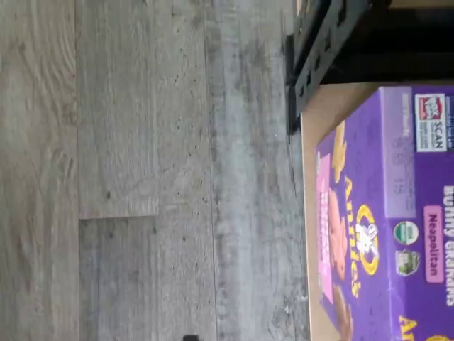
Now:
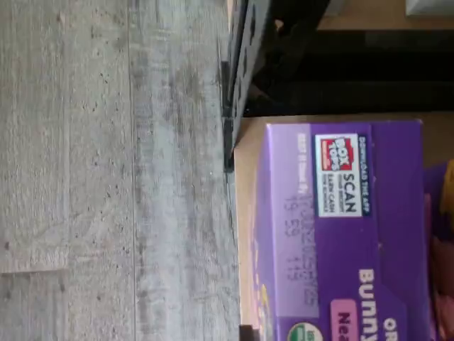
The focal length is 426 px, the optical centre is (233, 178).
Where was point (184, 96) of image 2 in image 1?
[252, 67]
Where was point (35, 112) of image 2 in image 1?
[127, 83]
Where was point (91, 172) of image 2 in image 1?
[175, 134]
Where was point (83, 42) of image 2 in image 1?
[165, 20]
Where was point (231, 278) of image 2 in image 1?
[293, 225]
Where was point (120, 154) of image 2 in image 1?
[199, 119]
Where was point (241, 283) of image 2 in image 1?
[307, 225]
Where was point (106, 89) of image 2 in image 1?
[186, 62]
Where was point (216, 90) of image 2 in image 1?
[280, 61]
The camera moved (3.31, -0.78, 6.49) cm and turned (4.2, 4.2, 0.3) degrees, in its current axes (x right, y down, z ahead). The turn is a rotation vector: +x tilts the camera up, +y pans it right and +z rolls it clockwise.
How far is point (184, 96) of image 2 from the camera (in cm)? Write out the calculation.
Same point in image 1: (252, 67)
Lens distortion: small
Without the rotation = (252, 67) rotated by (-4.2, -4.2, -0.3) degrees = (220, 100)
Parallax in x = 220 - 184 = 36 px
Pixels from centre = 220 - 233 = -13 px
Depth = (focal length · move right - pixels from centre · move ahead) / parallax = (426 · 3.31 - (-13) · 6.49) / 36 = (1410.06 - (-84.37)) / 36 = 1494.43 / 36 = 41.5 cm
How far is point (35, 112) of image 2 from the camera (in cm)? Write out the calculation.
Same point in image 1: (127, 83)
Lens distortion: small
Without the rotation = (127, 83) rotated by (-4.2, -4.2, -0.3) degrees = (94, 114)
Parallax in x = 94 - 35 = 59 px
Pixels from centre = 94 - 233 = -139 px
Depth = (focal length · move right - pixels from centre · move ahead) / parallax = (426 · 3.31 - (-139) · 6.49) / 59 = (1410.06 - (-902.11)) / 59 = 2312.17 / 59 = 39.2 cm
